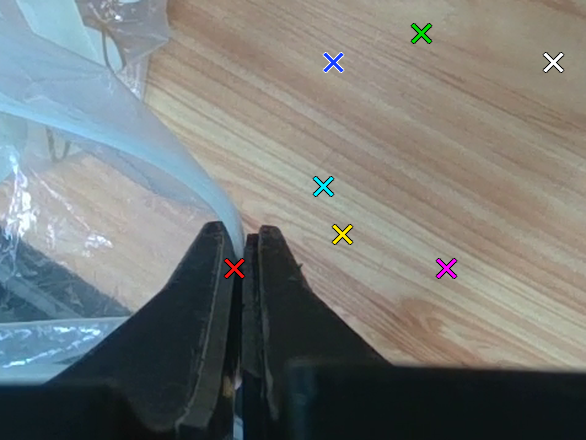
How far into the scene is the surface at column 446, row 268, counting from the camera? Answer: The distance from the camera to the surface at column 446, row 268 is 0.267 meters.
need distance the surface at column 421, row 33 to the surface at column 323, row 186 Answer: The Euclidean distance from the surface at column 421, row 33 to the surface at column 323, row 186 measures 0.062 meters.
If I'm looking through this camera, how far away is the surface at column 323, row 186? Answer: The depth of the surface at column 323, row 186 is 0.264 meters.
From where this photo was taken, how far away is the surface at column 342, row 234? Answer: The distance from the camera to the surface at column 342, row 234 is 0.272 meters.
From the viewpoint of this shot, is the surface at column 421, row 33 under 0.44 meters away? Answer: Yes
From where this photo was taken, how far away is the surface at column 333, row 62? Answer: The surface at column 333, row 62 appears at a camera distance of 0.241 meters.
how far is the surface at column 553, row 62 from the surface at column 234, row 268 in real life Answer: The actual distance between the surface at column 234, row 268 and the surface at column 553, row 62 is close to 0.140 meters.
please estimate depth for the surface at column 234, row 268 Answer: Relative to the camera, the surface at column 234, row 268 sits at a depth of 0.122 meters.
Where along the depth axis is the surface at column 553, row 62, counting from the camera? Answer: The z-distance from the camera to the surface at column 553, row 62 is 0.223 meters.
